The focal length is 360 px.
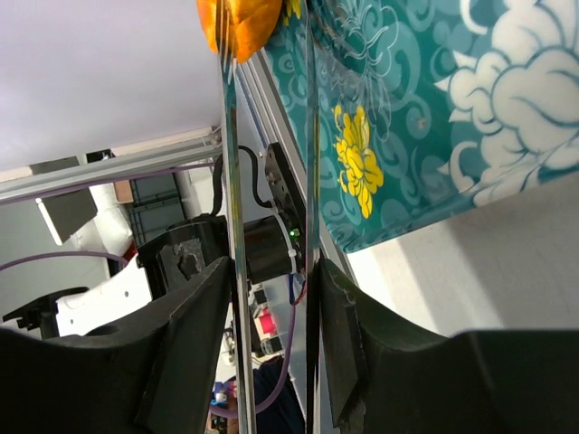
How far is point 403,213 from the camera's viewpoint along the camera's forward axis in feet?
0.559

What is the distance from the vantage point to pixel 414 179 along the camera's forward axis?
15.3 cm

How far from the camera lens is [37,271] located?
2324mm

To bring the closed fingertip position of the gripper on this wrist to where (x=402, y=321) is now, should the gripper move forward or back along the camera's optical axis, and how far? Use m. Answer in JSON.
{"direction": "back", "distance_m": 0.070}

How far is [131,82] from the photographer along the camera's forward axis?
0.514m

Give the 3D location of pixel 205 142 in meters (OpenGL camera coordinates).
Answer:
(-0.155, 0.148, -0.654)

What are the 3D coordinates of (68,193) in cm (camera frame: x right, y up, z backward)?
(-54.6, 7.0, -86.5)

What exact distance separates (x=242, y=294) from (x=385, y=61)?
0.113m

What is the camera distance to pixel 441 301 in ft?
0.546

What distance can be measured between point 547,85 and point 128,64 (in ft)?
1.711

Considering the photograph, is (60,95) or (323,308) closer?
(323,308)

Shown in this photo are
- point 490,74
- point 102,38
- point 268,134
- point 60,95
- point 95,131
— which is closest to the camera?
point 490,74

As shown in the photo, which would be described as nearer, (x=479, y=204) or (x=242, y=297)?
(x=479, y=204)

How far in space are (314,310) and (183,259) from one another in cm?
19.6

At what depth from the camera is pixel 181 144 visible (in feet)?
2.113

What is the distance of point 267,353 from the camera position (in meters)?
0.924

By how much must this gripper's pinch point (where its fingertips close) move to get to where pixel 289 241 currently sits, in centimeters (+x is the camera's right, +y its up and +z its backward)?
(0.6, -0.2, -19.1)

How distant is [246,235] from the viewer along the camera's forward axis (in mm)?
336

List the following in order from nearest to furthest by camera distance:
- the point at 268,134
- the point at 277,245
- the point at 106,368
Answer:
the point at 106,368 → the point at 277,245 → the point at 268,134

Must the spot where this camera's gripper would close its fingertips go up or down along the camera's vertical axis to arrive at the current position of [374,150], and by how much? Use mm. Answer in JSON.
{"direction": "up", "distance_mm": 53}

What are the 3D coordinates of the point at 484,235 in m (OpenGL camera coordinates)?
(0.071, -0.005, -0.128)

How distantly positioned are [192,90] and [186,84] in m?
0.018

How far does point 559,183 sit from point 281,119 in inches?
11.68

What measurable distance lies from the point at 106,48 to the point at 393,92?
44.4 cm

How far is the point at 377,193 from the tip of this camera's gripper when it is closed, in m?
0.073

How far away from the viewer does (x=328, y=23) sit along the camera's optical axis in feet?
0.601

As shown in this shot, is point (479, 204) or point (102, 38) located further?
point (102, 38)
